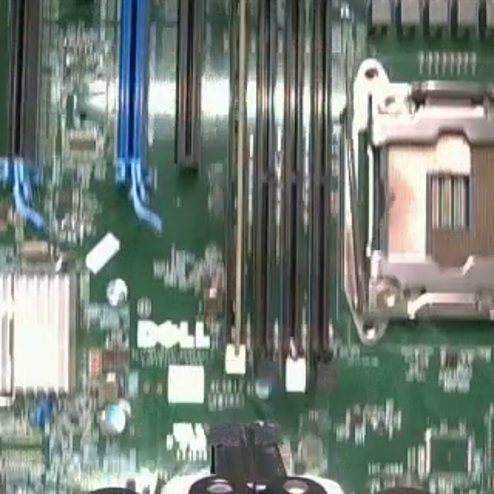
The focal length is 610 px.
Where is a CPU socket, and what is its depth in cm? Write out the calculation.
Location: (448, 218)
Endpoints: (448, 317), (452, 83)
Span in pixels = √((452 − 448)² + (317 − 83)²) = 234 px
True span ≈ 8.5 cm
Distance = focal length × true span / span in pixels = 610 × 8.5 / 234 = 22.2 cm
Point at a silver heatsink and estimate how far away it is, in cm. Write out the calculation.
Location: (11, 320)
Endpoints: (11, 274), (11, 392)
Span in pixels = 392 − 274 = 118 px
True span ≈ 4.2 cm
Distance = focal length × true span / span in pixels = 610 × 4.2 / 118 = 21.7 cm
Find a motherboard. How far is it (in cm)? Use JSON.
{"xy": [286, 172], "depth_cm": 22.2}
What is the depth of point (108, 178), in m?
0.23
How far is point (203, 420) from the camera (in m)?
0.22
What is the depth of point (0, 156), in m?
0.23
